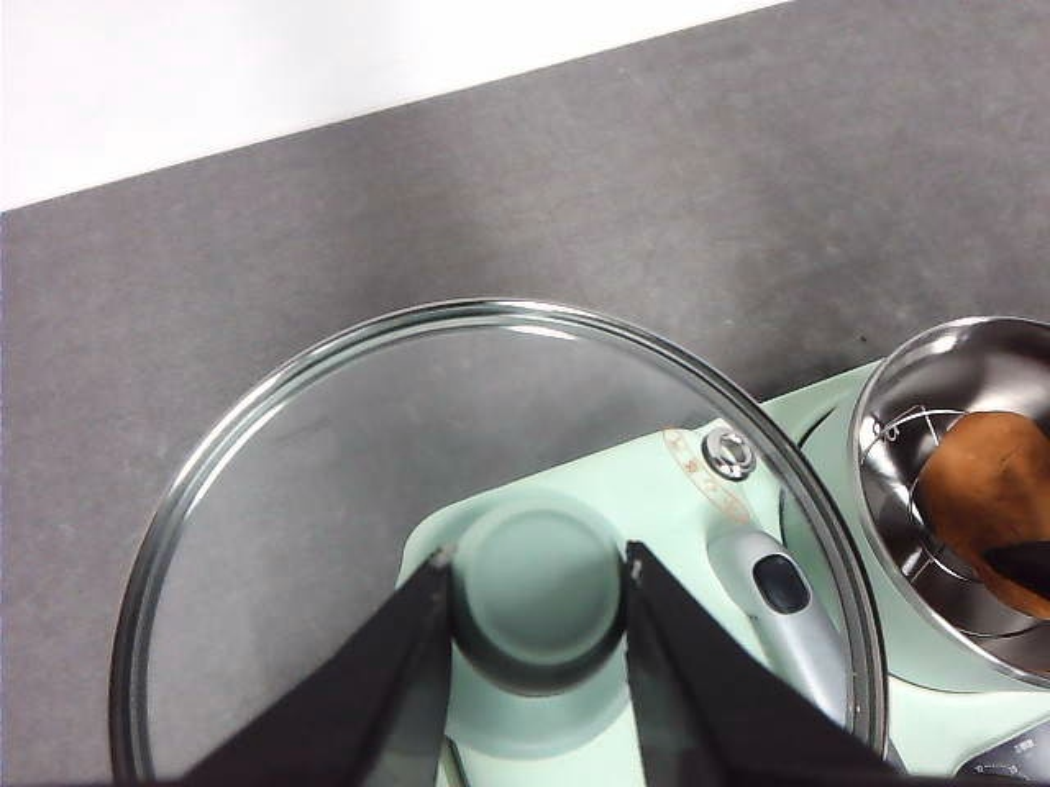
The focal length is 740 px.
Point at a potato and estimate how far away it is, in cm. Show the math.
Pixel: (991, 494)
Opposite edges: (983, 412), (983, 582)
Span in the image = 582 - 412 = 170 px
Actual span ~ 8.2 cm
Distance from the camera = focal length * actual span / span in the image = 740 * 8.2 / 170 = 35.7 cm
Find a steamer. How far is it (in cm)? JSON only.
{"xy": [917, 409], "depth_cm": 37.4}
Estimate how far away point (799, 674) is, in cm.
28.8
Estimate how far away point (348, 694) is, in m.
0.080
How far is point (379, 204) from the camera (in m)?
0.510
